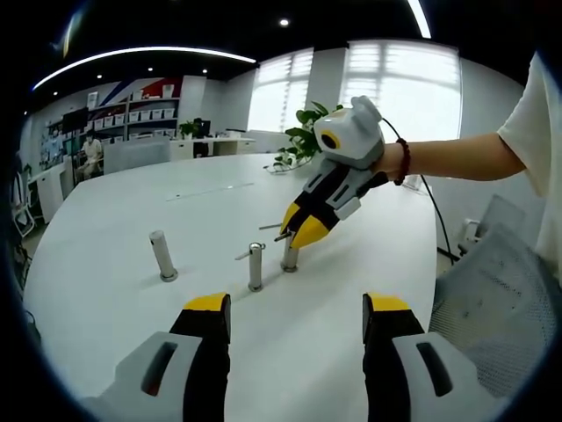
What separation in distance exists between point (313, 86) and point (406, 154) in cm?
316.2

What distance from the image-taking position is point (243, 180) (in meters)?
0.63

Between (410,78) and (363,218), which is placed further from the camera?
(410,78)

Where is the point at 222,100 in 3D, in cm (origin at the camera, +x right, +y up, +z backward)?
(-219.1, 350.2, -464.6)

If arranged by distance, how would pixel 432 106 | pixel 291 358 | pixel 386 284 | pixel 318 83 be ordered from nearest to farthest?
1. pixel 291 358
2. pixel 386 284
3. pixel 432 106
4. pixel 318 83

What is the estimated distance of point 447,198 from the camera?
5.588 feet

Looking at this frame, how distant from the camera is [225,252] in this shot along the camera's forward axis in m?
0.27

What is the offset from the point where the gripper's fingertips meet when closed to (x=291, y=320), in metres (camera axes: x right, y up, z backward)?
(-0.007, -0.056, -0.064)

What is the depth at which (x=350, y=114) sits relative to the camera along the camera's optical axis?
0.18 meters

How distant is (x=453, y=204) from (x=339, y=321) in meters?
2.42

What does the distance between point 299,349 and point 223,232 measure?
23.9 centimetres

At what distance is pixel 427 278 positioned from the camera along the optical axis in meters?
0.26

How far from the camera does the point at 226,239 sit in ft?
0.99

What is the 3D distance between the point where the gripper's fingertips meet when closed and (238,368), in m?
0.10

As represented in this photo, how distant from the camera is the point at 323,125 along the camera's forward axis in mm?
194

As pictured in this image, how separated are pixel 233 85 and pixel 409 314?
5878 millimetres

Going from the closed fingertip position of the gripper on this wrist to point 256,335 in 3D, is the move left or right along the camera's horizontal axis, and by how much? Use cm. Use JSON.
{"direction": "left", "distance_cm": 4.1}

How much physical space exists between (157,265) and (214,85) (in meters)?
6.04

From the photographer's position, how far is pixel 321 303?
0.679ft

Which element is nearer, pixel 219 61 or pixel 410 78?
pixel 410 78

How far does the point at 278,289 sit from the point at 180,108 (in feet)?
18.33

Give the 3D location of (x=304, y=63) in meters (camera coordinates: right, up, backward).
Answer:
(0.194, 2.840, -2.658)

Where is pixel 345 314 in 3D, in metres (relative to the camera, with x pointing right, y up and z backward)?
(0.061, -0.118, -0.193)

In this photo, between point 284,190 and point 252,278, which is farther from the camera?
point 284,190

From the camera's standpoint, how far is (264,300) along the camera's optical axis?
0.20 meters

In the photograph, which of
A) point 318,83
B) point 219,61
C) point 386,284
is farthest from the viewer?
point 219,61

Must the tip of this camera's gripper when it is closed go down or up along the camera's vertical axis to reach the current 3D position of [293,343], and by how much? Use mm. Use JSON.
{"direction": "down", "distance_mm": 69}
